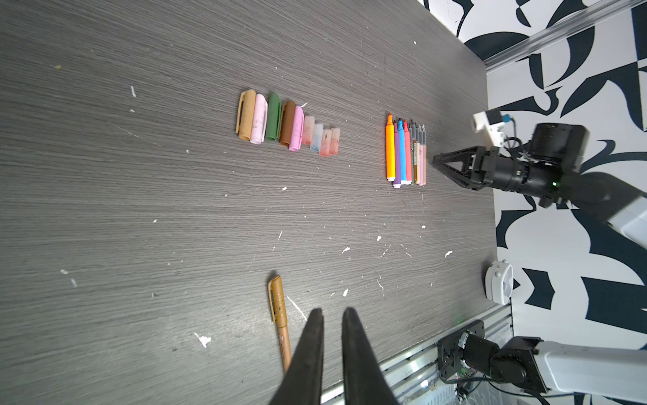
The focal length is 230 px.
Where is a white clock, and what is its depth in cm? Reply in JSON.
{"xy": [499, 286], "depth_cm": 58.5}
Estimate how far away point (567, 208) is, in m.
0.62
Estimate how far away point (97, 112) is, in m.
0.21
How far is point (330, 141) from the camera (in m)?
0.34
